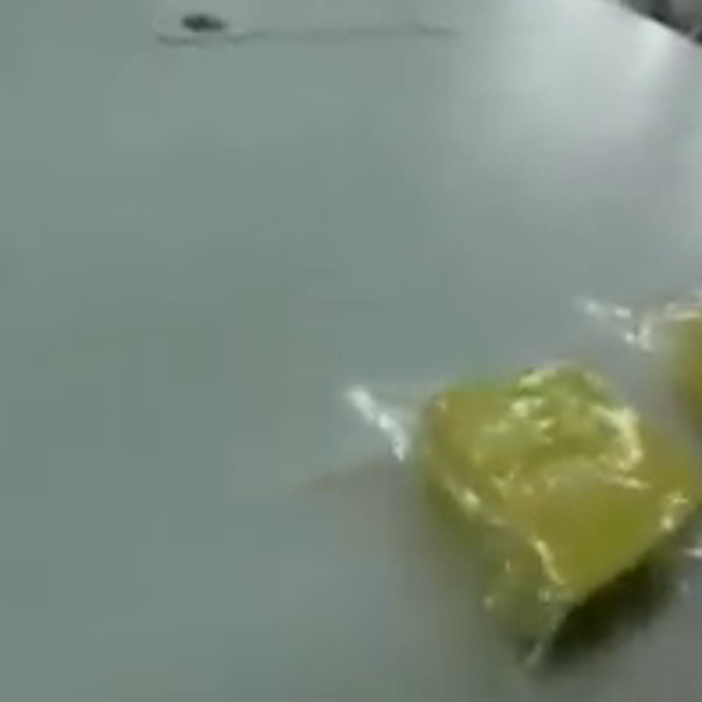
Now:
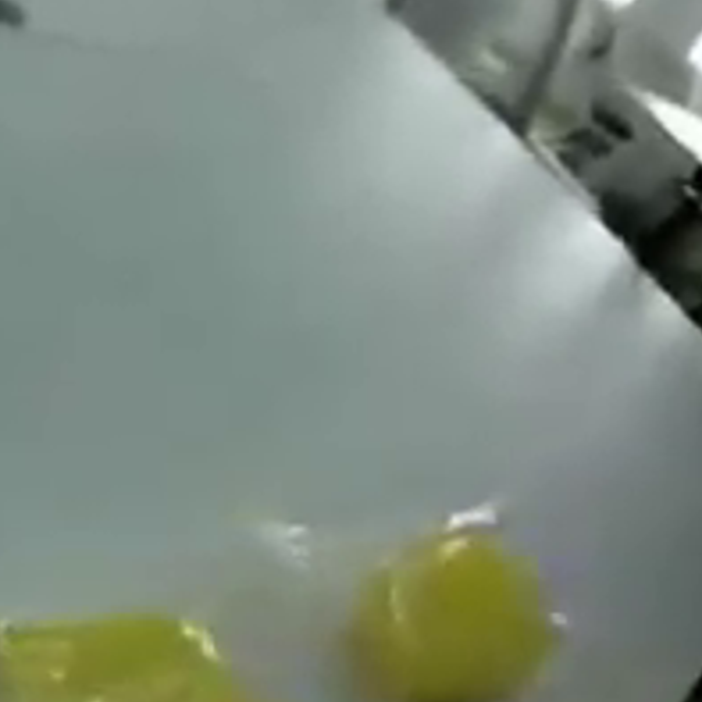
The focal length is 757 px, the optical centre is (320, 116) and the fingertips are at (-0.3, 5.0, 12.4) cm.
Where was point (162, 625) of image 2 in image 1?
[571, 373]
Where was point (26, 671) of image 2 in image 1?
[476, 423]
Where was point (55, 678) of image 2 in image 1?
[503, 424]
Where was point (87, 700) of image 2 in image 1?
[534, 435]
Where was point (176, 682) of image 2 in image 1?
[590, 407]
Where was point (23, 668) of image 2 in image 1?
[472, 422]
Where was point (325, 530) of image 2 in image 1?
[643, 313]
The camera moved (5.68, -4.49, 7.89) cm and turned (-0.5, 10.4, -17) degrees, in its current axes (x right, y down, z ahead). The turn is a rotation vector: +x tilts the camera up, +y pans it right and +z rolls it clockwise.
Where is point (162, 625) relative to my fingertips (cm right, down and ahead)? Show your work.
Match in image 1: (571, 373)
Lens distortion: too large to triangulate
Estimated depth ≈ 18.2 cm
Right of the camera ≈ -4.7 cm
Down from the camera ≈ 15.0 cm
From the fingertips = (right, down, depth) − fingertips = (-4.7, 15.0, 18.2) − (-0.3, 5.0, 12.4) = (-4.4, 10.0, 5.8) cm
Between the fingers? no
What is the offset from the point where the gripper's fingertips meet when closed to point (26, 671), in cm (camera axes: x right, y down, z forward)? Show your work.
Match in image 1: (476, 423)
Lens distortion: too large to triangulate
Estimated depth ≈ 14.8 cm
Right of the camera ≈ -7.8 cm
Down from the camera ≈ 14.6 cm
From the fingertips = (right, down, depth) − fingertips = (-7.8, 14.6, 14.8) − (-0.3, 5.0, 12.4) = (-7.5, 9.6, 2.4) cm
Between the fingers? no
